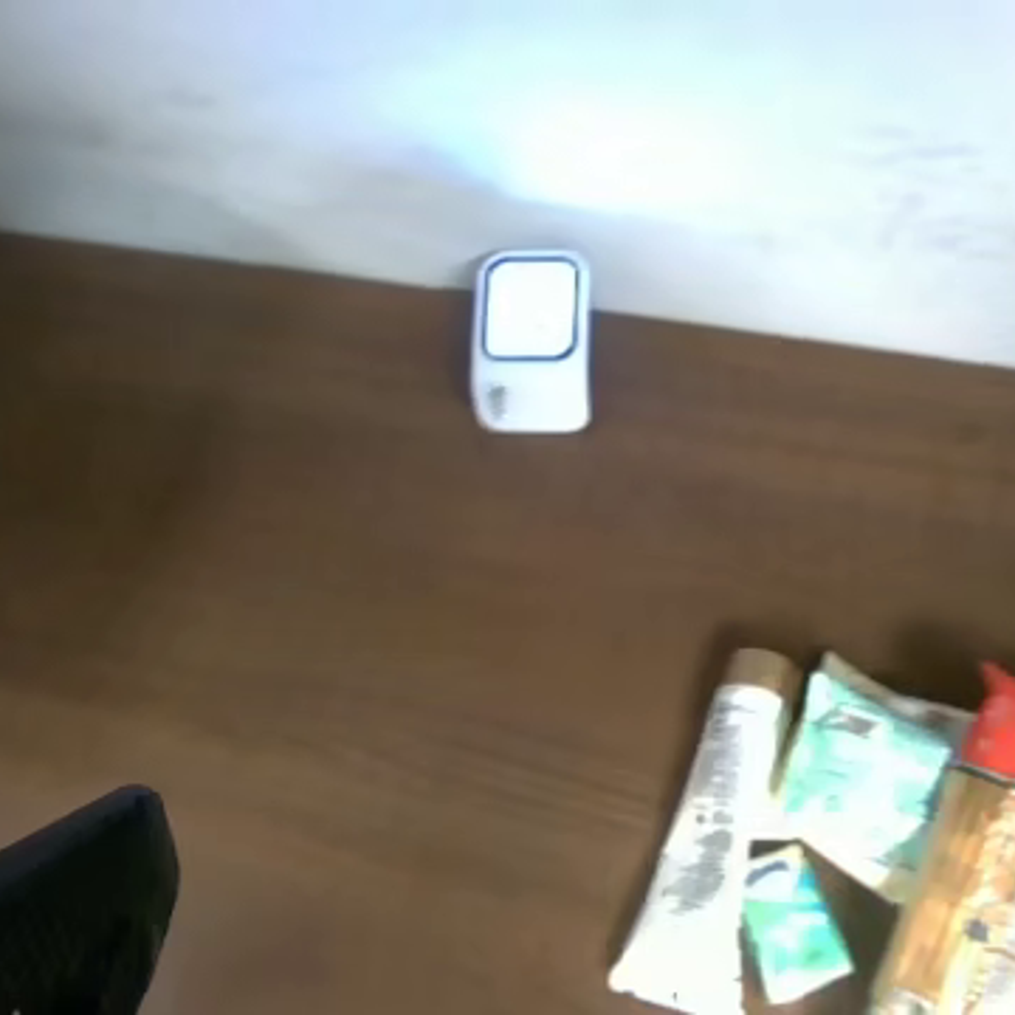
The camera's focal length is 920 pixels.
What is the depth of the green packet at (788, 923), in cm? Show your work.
Physical span ~ 4.7 cm
Edge pixels: (750, 938), (827, 910)
Span in the image = sqrt((827 - 750)**2 + (938 - 910)**2) = 82 px
Depth = focal length * physical span / span in the image = 920 * 4.7 / 82 = 52.7 cm
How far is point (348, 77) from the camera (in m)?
0.667
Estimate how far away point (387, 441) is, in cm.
75.5
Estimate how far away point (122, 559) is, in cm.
70.7
